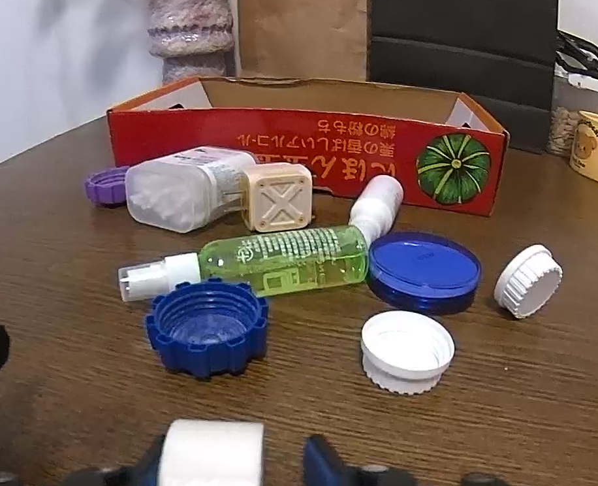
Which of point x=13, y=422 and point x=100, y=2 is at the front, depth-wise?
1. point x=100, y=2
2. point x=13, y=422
2.
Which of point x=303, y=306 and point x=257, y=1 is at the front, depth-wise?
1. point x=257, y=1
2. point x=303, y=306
2.
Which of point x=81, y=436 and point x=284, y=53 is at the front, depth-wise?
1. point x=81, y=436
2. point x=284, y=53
1.
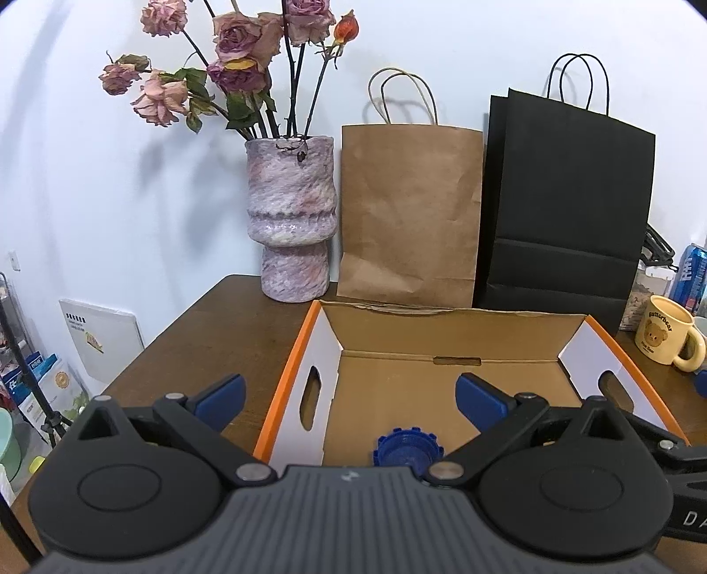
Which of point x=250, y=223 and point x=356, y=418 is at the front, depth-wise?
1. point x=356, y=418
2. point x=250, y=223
1.
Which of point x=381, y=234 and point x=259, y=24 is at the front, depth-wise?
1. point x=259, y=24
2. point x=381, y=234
1.
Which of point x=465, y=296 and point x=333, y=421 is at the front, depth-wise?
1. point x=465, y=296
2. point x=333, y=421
2.
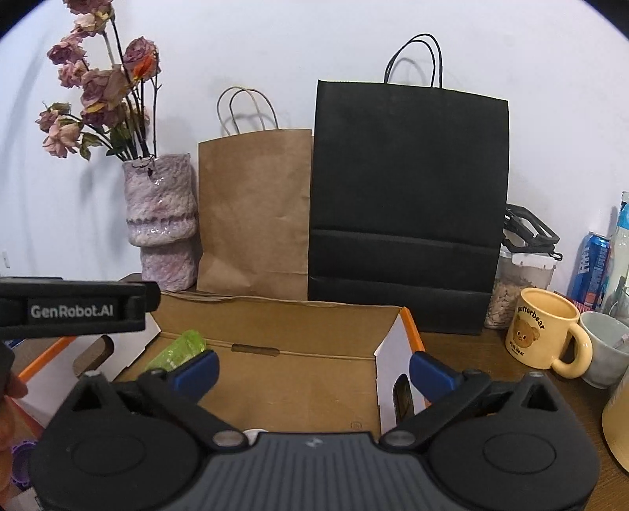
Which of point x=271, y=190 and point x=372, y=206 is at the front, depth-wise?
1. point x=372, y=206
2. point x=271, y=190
1.
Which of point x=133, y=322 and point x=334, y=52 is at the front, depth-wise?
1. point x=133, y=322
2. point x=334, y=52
1.
